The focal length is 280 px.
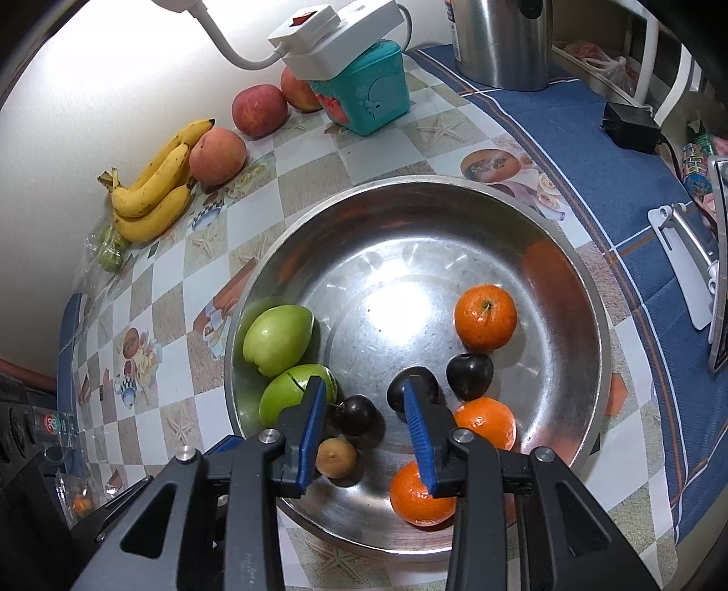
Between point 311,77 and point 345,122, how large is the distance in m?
0.08

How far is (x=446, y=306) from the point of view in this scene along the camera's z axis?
0.17 m

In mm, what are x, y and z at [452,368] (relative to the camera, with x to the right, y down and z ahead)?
(49, 30, 144)

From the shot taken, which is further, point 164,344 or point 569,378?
point 164,344

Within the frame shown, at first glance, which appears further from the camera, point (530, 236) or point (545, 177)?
point (545, 177)

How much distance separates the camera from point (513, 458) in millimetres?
69

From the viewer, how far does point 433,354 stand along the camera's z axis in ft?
0.55

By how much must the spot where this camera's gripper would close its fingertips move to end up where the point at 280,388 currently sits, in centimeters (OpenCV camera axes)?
(-4.9, 0.8, 2.6)

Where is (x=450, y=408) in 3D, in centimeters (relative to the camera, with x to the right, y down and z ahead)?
(5.3, 5.7, 15.5)

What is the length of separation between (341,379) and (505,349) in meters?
0.11

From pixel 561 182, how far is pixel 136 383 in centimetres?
48.5

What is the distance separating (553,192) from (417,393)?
19.1 centimetres

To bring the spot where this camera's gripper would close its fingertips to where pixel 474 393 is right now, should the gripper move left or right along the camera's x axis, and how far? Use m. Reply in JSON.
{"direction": "right", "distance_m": 0.059}

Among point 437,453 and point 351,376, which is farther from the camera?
point 351,376

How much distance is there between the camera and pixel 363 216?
0.19 meters

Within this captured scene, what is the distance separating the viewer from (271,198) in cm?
24.7

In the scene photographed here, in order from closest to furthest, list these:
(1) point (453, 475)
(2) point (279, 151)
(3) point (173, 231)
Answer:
(1) point (453, 475), (2) point (279, 151), (3) point (173, 231)

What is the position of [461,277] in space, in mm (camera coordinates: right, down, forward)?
(65, -23, 175)

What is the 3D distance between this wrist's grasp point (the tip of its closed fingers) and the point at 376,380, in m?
0.05

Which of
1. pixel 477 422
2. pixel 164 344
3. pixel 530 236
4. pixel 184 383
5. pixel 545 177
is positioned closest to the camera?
pixel 477 422

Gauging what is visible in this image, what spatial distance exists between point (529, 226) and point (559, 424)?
4.62 inches

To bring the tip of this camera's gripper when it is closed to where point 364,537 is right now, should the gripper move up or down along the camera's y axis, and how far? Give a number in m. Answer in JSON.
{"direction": "down", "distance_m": 0.091}

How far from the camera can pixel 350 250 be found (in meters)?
0.20

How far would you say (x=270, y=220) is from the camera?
9.39 inches

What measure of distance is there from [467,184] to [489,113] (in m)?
0.14

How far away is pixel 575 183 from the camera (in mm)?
164

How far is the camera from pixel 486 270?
6.68 inches
